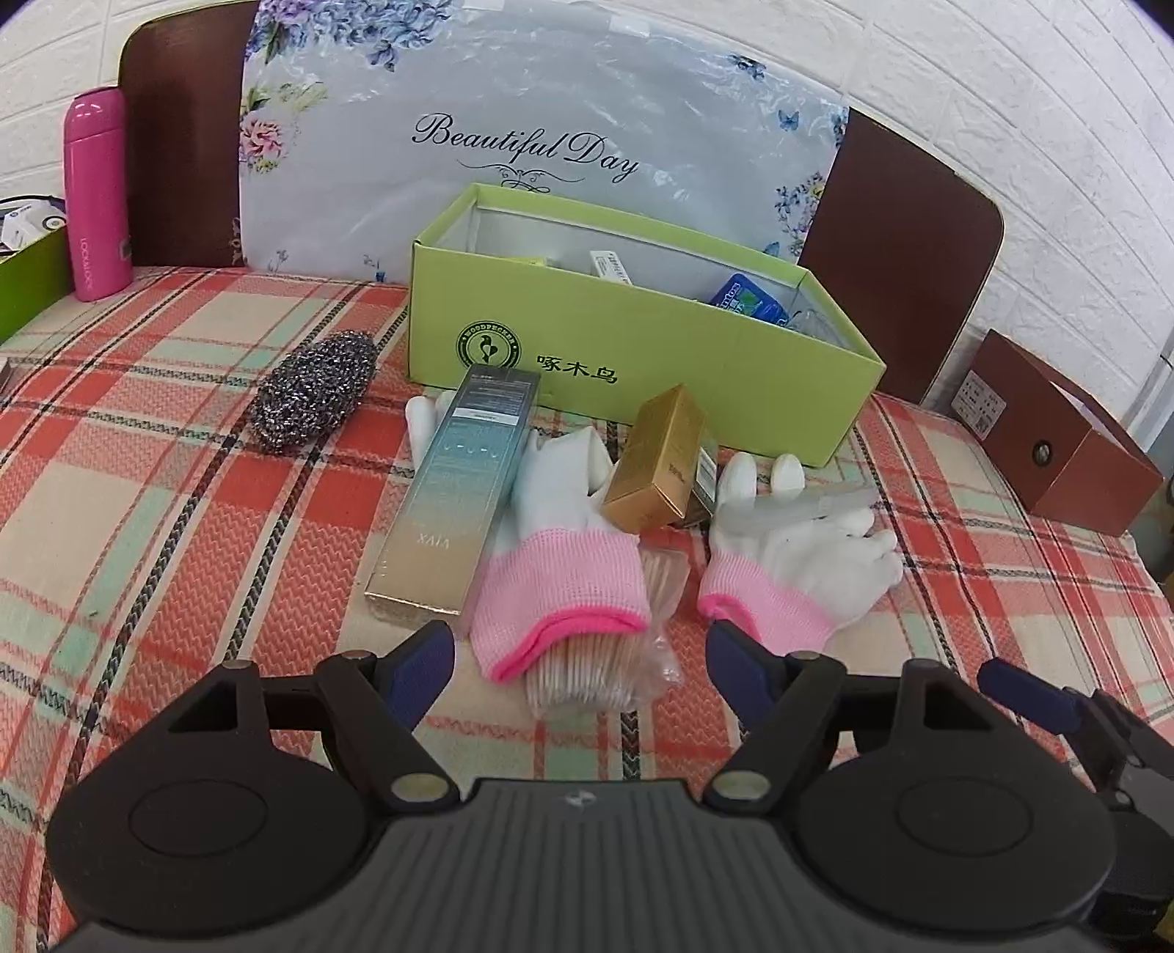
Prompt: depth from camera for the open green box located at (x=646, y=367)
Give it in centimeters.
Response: 29.6 centimeters.

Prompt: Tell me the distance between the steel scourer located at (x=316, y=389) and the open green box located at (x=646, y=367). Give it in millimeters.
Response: 176 millimeters.

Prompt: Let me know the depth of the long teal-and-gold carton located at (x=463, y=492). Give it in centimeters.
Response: 22.3 centimeters.

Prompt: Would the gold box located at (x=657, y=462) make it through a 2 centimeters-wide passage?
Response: Nope.

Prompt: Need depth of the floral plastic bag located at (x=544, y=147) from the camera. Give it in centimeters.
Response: 34.9 centimeters.

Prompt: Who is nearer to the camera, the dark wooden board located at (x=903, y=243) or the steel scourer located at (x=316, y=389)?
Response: The steel scourer.

